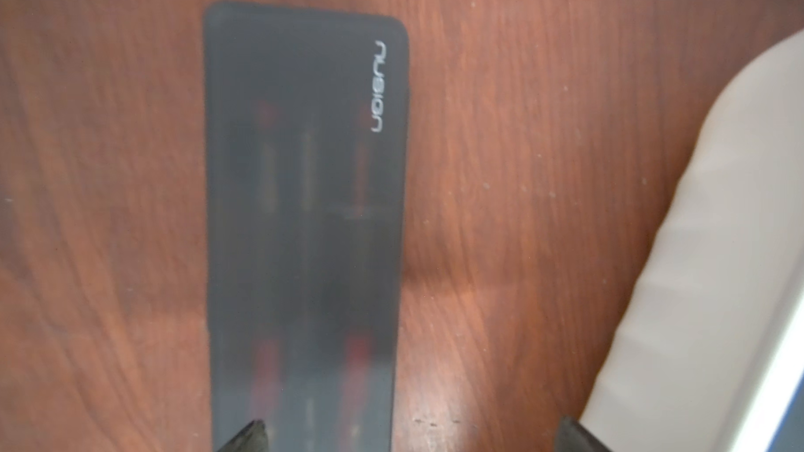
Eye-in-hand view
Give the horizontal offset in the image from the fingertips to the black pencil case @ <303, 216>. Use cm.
4.0 centimeters to the left
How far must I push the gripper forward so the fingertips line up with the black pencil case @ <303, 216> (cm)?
approximately 4.1 centimeters
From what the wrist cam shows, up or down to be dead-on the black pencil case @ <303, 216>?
up
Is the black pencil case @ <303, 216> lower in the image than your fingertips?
no
